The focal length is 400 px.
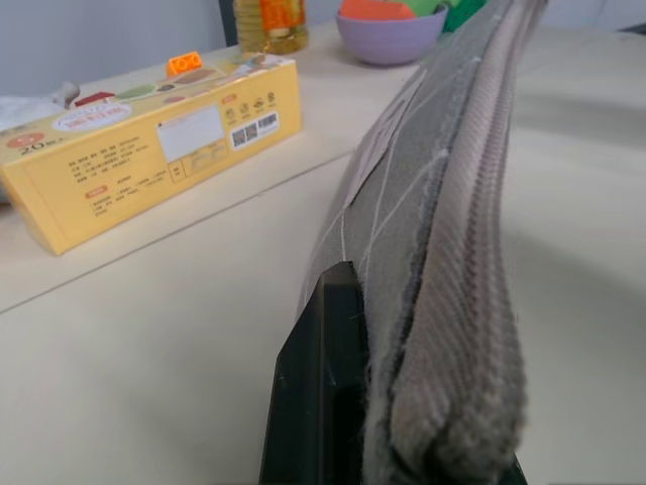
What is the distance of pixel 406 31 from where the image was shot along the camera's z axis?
0.432 m

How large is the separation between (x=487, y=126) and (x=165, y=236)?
8.41 inches

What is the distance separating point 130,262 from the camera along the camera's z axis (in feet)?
0.750

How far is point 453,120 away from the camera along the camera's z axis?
7.7cm

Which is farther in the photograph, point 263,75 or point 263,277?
point 263,75

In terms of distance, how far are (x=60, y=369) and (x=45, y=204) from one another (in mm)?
101

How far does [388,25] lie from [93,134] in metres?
0.329

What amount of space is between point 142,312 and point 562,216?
0.233 meters

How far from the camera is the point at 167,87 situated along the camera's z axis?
0.936 ft

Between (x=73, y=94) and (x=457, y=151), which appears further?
(x=73, y=94)

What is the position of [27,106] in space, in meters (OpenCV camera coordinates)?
(-0.206, -0.097, 0.277)

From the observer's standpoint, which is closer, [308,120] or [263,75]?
[263,75]

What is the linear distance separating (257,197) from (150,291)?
3.79 inches

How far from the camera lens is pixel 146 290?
0.686 ft

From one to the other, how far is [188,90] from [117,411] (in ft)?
0.691

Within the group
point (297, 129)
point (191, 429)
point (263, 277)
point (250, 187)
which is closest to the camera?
point (191, 429)

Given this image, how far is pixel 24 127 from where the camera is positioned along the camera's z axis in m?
0.240

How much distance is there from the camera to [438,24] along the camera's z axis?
0.453 m

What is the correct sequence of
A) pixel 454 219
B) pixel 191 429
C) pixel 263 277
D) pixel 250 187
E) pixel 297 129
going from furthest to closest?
pixel 297 129 → pixel 250 187 → pixel 263 277 → pixel 191 429 → pixel 454 219

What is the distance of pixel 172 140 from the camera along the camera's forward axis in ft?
0.863

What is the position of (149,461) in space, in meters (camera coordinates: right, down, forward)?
(-0.060, 0.075, 0.137)

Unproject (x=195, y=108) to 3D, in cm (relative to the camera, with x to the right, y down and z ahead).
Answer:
(-8.5, -9.2, 26.7)

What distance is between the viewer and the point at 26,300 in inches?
8.27
